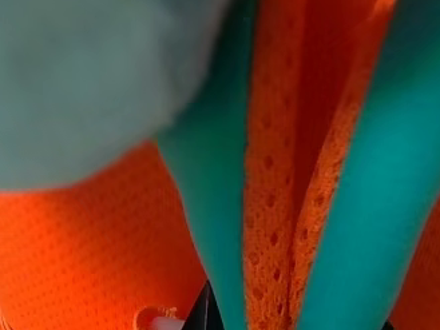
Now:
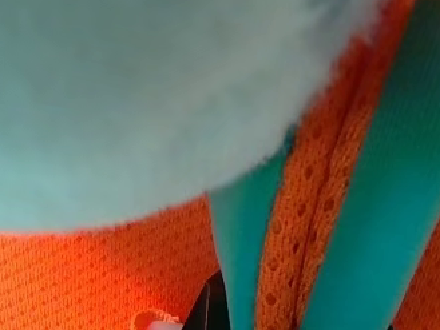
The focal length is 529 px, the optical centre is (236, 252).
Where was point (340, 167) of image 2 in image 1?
moved
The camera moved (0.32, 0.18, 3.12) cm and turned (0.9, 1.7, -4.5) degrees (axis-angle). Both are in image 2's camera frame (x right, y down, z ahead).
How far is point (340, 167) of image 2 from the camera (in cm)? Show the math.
In image 1: it moved, so can't triangulate
Depth ~ 6.7 cm
